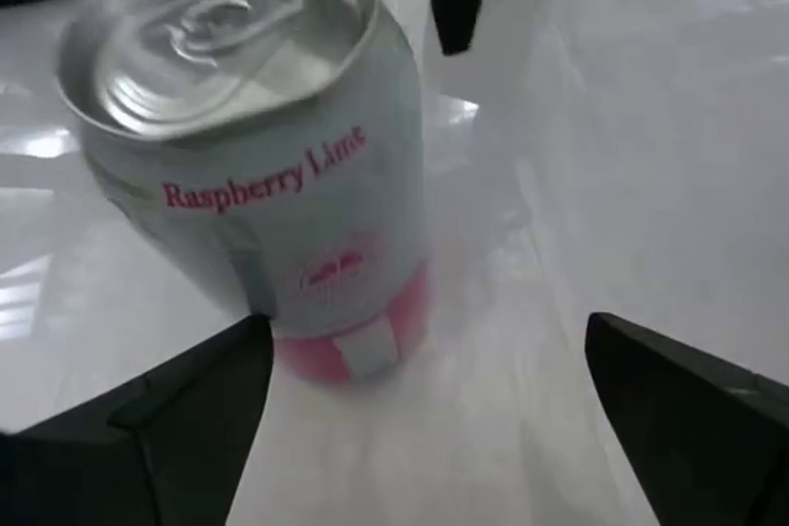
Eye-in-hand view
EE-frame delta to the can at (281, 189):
0.028 m left / 0.039 m up / 0.016 m back.
